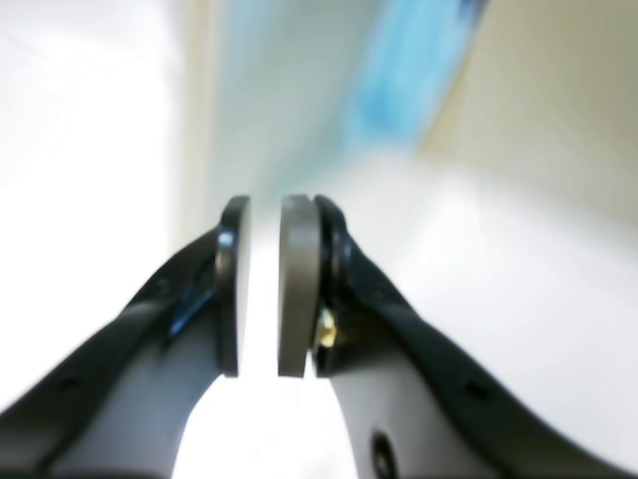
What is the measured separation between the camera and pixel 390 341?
0.073 metres

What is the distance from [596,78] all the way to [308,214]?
1.554 feet

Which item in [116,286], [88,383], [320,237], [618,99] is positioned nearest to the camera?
[88,383]

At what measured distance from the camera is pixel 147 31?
0.514 m

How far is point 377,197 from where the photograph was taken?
0.427 meters

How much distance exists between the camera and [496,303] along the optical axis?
37.1 cm

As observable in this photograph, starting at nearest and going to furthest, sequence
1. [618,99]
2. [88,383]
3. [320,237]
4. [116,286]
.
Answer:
[88,383]
[320,237]
[116,286]
[618,99]

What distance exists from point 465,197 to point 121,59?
42.0 cm

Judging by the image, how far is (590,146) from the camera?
1.590ft

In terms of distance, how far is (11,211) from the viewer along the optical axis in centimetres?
35.0

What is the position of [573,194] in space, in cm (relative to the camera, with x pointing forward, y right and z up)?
(47.5, 26.9, 4.8)

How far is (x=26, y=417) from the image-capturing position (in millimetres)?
51

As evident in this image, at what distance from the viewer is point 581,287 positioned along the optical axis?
39.7 centimetres

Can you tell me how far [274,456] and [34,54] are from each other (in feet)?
1.692

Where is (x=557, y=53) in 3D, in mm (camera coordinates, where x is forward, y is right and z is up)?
(454, 242, 190)

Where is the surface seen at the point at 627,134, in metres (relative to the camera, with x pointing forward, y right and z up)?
(0.463, 0.317, 0.109)

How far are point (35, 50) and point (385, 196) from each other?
0.444m

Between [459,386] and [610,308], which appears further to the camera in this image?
[610,308]

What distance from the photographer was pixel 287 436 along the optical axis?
0.274 metres

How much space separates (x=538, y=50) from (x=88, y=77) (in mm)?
491

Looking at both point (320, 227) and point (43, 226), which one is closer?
point (320, 227)

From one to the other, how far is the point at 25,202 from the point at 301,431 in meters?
0.310

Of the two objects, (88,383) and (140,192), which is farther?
(140,192)
